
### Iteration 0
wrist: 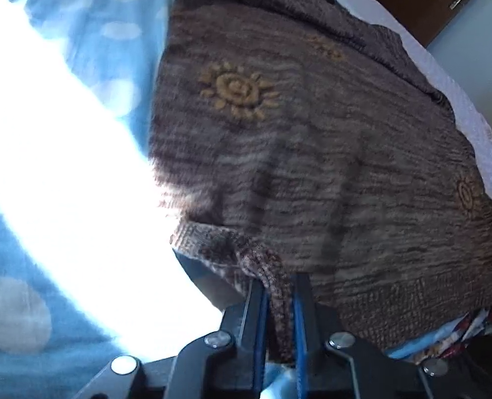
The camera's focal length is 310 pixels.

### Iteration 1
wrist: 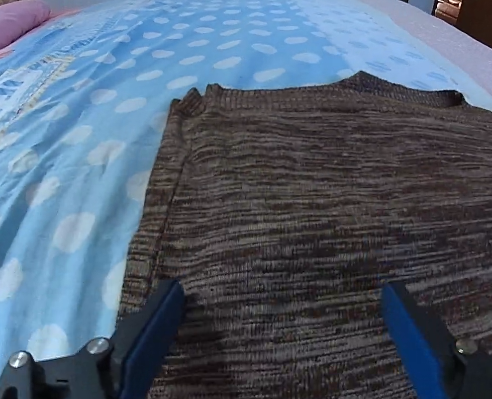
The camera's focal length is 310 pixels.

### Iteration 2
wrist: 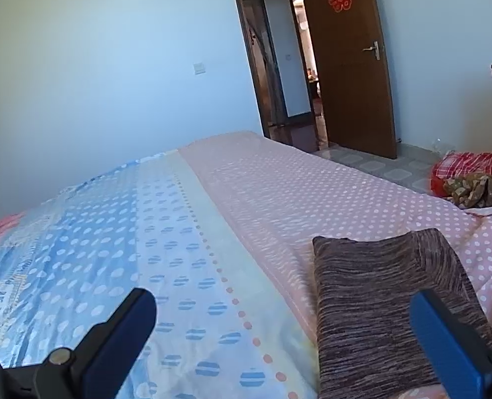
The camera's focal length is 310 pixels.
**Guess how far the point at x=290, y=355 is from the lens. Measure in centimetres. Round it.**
33

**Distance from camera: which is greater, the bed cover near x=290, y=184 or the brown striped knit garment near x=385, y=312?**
bed cover

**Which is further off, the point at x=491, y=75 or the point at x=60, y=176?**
point at x=60, y=176

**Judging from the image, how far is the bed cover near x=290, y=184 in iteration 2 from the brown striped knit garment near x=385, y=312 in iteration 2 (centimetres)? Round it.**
55

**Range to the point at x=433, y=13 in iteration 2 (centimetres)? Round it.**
150

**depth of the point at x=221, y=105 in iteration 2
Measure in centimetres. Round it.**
251

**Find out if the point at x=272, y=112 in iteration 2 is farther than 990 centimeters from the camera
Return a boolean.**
false

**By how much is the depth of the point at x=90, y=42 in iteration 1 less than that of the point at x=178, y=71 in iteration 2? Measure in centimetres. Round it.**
189

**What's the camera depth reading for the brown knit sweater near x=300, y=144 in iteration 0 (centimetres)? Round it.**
18

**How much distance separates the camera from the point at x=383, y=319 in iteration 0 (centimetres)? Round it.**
16

